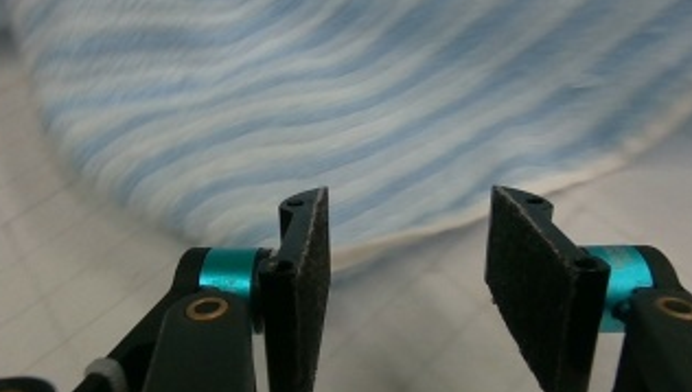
(1) From the camera's point of view, which is nearer: point [312, 209] or point [436, 294]?
Solution: I'd say point [312, 209].
(2) Which lies at the greater depth: point [559, 312] or point [601, 9]?
Solution: Point [601, 9] is further.
(3) Camera distance of point [132, 141]?
Solution: Around 0.187 m.
(4) depth check: point [563, 71] vs point [353, 283], which is farther
Solution: Point [563, 71] is the farther one.
(5) how far point [559, 312] from point [601, 9]
Solution: Estimated: 0.177 m.
